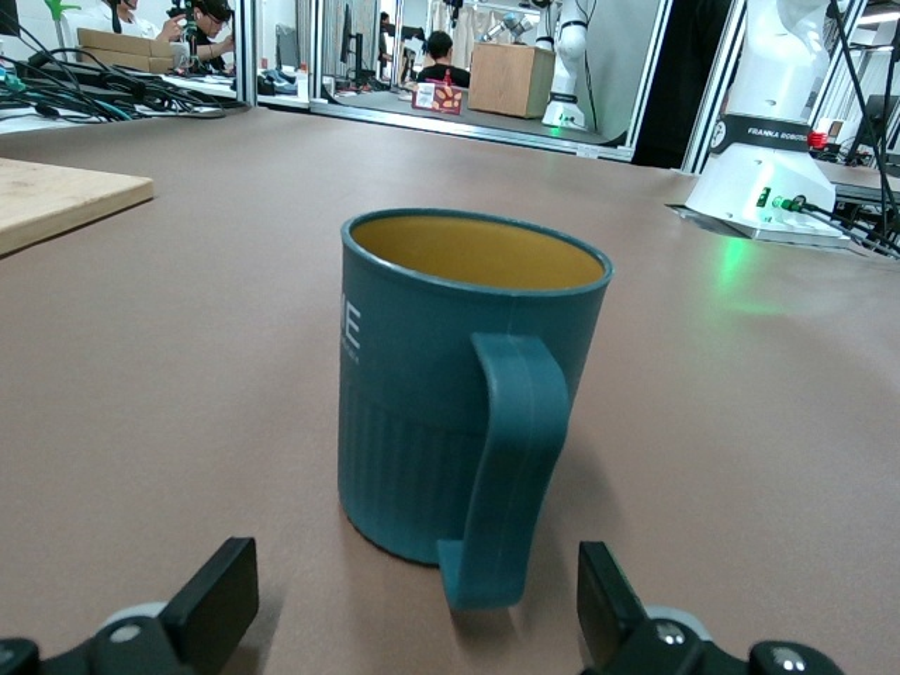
range to the cup at pixel (470, 310):
0.128 m.
the cup at pixel (470, 310) len:
0.117 m.
